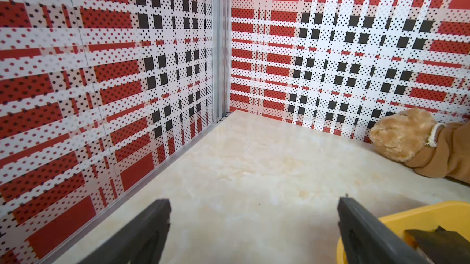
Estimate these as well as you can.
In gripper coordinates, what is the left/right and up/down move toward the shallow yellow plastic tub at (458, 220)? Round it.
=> right 0.27 meters / down 0.14 meters
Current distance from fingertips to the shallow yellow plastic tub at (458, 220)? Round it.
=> 0.32 meters
